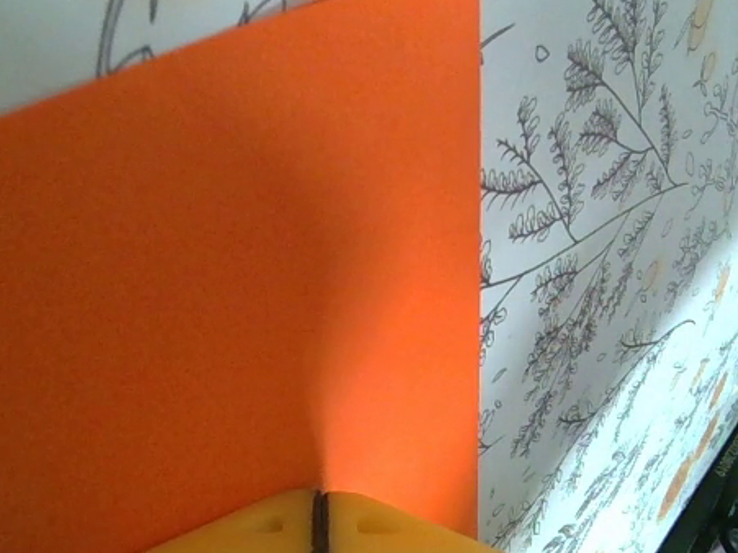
Give me the fingertip distance to the orange paper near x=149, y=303. -> 4.9 centimeters
